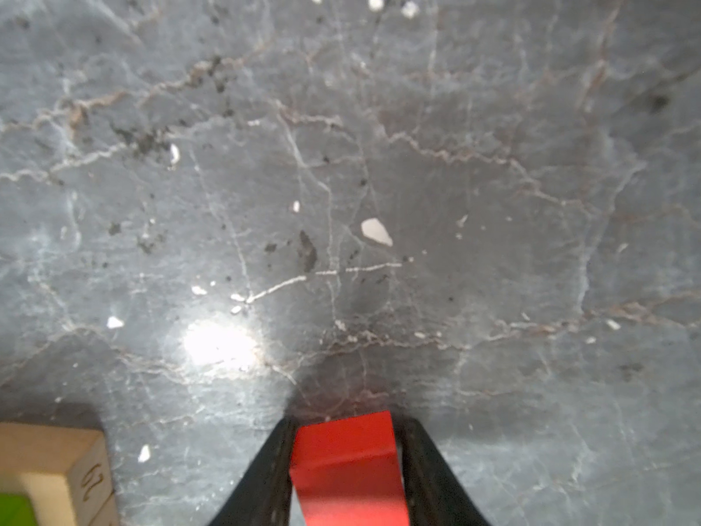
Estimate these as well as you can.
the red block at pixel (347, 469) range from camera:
8.2 centimetres.
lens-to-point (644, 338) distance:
8.8 centimetres.
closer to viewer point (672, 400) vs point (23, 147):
Point (23, 147).
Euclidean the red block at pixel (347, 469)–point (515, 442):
5.9 centimetres.
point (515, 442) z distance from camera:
9.9 centimetres.
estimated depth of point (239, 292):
8.1 centimetres.
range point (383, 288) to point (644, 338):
8.0 centimetres.
